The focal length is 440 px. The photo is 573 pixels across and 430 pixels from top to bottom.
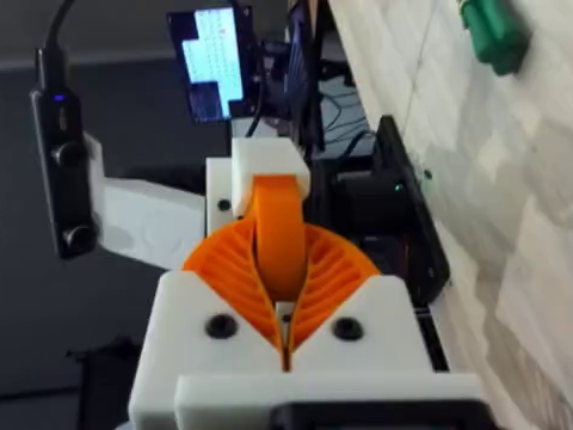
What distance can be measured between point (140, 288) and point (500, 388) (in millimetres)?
1766

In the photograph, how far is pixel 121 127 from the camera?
7.801 ft

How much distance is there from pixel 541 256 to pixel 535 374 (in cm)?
7.6

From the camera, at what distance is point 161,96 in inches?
98.53

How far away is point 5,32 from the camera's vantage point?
2.392 m

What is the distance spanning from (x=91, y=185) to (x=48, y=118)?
5.6cm

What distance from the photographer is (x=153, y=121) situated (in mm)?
2407

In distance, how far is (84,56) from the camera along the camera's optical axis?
2.513 m

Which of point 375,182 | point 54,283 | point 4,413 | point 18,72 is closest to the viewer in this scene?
point 375,182

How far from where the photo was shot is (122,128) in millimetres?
2374

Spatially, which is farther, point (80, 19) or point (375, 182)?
point (80, 19)

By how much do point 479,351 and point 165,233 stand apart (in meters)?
0.254

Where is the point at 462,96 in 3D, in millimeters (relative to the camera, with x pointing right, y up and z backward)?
(131, 89, -329)

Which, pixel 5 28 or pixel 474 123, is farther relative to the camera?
pixel 5 28

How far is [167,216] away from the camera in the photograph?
1.001 feet

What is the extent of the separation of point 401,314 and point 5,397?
1970mm

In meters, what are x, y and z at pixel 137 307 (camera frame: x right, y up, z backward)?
(-0.631, -0.393, -1.841)

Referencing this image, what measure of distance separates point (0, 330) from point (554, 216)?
2058mm

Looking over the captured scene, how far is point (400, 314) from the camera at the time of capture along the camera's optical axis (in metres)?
0.141

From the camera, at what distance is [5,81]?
2460 millimetres

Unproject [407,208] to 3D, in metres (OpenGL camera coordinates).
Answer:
(0.118, 0.007, -0.429)

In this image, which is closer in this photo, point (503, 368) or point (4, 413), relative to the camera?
point (503, 368)

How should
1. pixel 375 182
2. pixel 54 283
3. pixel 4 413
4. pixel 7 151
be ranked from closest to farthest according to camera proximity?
pixel 375 182 → pixel 4 413 → pixel 54 283 → pixel 7 151
